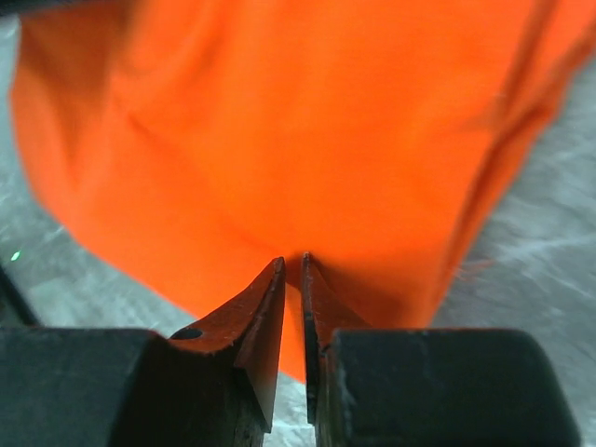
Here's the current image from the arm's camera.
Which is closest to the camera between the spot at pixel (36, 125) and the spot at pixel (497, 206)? the spot at pixel (497, 206)
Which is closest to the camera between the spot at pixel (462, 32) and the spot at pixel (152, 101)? the spot at pixel (462, 32)
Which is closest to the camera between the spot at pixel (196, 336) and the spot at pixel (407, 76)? the spot at pixel (196, 336)
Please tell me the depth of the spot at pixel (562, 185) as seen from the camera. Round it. about 12 cm
